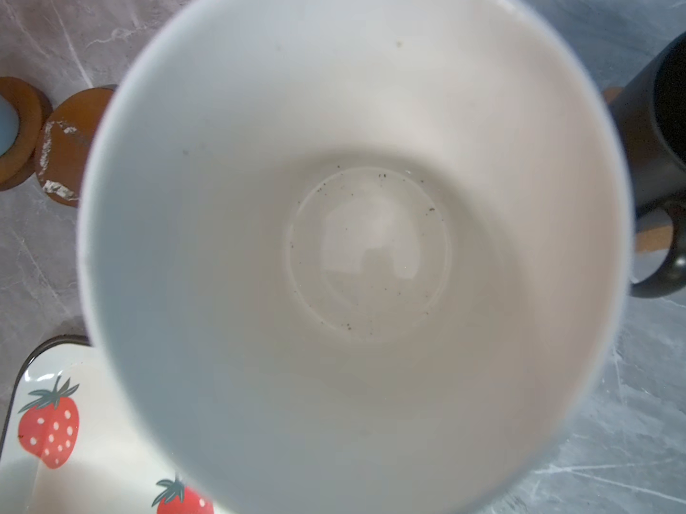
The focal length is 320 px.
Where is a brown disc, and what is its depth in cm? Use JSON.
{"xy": [63, 145], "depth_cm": 30.1}
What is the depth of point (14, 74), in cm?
33.9
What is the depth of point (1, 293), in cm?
29.8
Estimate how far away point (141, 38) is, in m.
0.325
